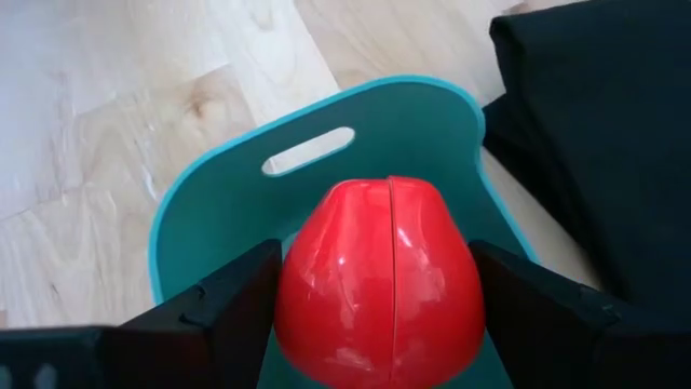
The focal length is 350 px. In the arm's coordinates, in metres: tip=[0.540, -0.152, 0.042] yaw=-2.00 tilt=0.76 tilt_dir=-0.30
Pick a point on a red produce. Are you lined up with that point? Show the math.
Red produce: pixel (377, 283)
Going straight down, the gripper lands at: (380, 258)
Error right in the image: about 0.000 m
Error up in the image: about -0.012 m
Image right, in the arm's axes = (cos(yaw), sin(yaw)) = (cos(-2.00), sin(-2.00)) = (-0.416, -0.909)
Image up, in the arm's axes = (-sin(yaw), cos(yaw)) = (0.909, -0.416)
Move = error right * image right + error up * image up = 0.000 * (-0.416, -0.909) + (-0.012) * (0.909, -0.416) = (-0.011, 0.005) m
Goal = tip + move = (0.540, -0.152) + (-0.011, 0.005) = (0.529, -0.147) m
Distance to move = sqrt((-0.011)^2 + 0.005^2) = 0.012 m
Lined up (within 0.02 m)? 0.012 < 0.02, so yes
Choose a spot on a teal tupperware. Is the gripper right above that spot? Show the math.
Teal tupperware: pixel (205, 195)
Going straight down, the gripper lands at: (380, 258)
Error right in the image: about -0.052 m
Error up in the image: about 0.017 m
Image right, in the arm's axes = (cos(yaw), sin(yaw)) = (cos(-2.00), sin(-2.00)) = (-0.416, -0.909)
Image up, in the arm's axes = (-sin(yaw), cos(yaw)) = (0.909, -0.416)
Move = error right * image right + error up * image up = -0.052 * (-0.416, -0.909) + 0.017 * (0.909, -0.416) = (0.037, 0.040) m
Goal = tip + move = (0.540, -0.152) + (0.037, 0.040) = (0.577, -0.112) m
Distance to move = sqrt(0.037^2 + 0.040^2) = 0.054 m
Lined up (within 0.02 m)? 0.054 >= 0.02, so no
